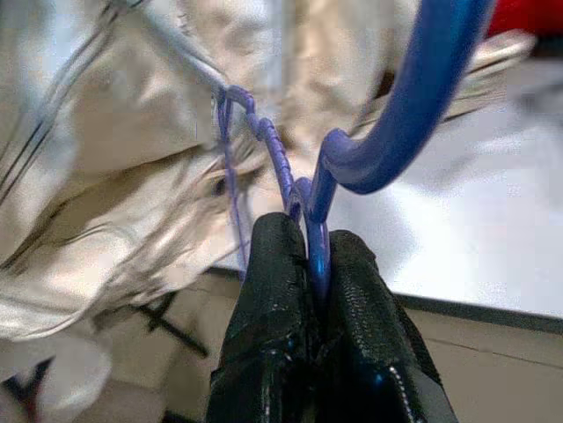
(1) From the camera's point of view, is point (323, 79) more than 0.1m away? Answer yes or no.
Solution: Yes
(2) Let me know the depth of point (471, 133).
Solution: 0.244m
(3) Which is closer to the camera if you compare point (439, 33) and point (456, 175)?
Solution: Point (439, 33)
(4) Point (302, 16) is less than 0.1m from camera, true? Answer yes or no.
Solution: No
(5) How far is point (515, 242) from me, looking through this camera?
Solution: 0.187m
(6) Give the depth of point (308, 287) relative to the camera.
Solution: 0.070m
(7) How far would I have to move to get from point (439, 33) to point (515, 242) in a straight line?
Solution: 0.181m
